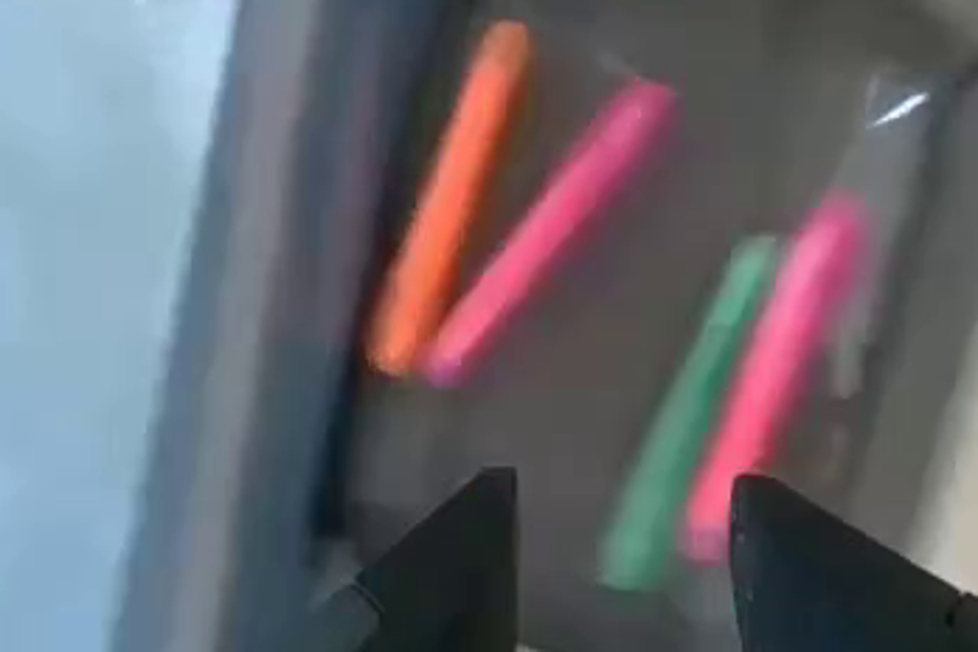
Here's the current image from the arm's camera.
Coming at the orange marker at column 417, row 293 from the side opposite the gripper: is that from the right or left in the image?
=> left
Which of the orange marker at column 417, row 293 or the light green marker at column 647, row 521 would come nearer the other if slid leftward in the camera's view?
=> the light green marker
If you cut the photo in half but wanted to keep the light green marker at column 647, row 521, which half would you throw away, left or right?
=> left
